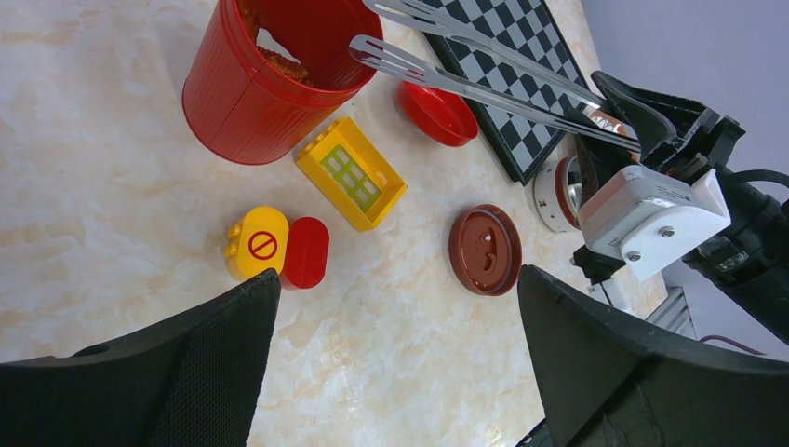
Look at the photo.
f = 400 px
<question>If a printed copy of the photo were rotated by 180 degrees once, where would the yellow block seen at (x=259, y=233) be, right or left?</question>
<answer>right</answer>
<question>Hit the tall red cup from its left side, as seen in the image: would it move toward the picture's middle?</question>
<answer>yes</answer>
<question>Relative to the tall red cup, is a leftward gripper move in the camera view a move away from or toward it?</question>
<answer>toward</answer>
